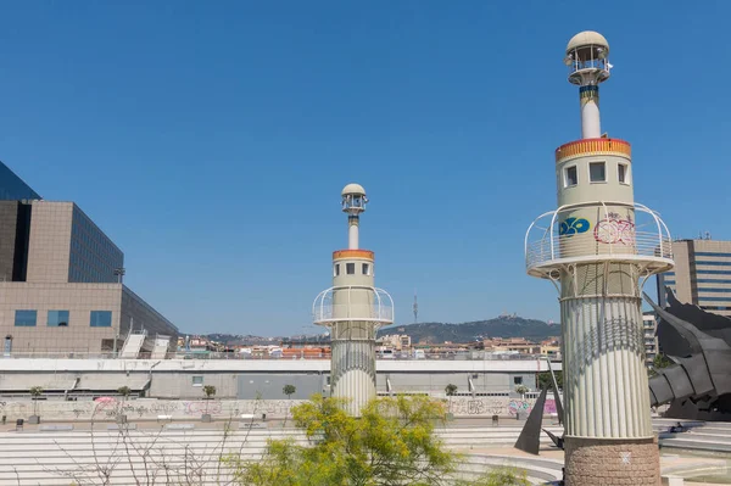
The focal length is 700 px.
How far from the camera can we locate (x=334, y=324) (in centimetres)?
4538

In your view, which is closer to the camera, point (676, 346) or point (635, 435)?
point (635, 435)

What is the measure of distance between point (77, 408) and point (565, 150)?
5002 cm

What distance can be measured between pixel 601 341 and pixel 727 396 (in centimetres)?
2814

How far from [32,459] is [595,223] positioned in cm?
3266

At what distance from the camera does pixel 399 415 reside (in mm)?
27969

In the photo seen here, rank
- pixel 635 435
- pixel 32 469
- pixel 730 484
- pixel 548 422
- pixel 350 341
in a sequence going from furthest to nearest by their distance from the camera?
pixel 548 422 > pixel 350 341 > pixel 32 469 > pixel 730 484 > pixel 635 435

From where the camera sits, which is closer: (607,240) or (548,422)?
(607,240)

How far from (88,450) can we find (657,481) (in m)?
30.7

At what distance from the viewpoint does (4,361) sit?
7094 cm

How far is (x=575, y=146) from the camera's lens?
25.0 meters

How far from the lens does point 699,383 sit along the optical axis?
43.0 m

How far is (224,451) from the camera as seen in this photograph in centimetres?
4062

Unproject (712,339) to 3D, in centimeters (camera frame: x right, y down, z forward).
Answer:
(2210, 614, 4456)

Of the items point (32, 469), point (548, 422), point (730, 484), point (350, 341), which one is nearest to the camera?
point (730, 484)

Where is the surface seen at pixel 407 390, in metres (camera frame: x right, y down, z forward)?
(4.63, 16.24, 77.00)

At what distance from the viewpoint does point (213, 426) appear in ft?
158

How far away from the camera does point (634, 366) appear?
2409cm

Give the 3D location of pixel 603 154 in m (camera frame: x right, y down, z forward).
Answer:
(8.40, -3.13, 24.64)

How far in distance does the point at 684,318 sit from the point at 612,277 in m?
31.2

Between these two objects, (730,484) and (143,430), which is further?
(143,430)

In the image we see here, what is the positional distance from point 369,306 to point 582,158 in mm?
22816

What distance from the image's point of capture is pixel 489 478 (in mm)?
21438
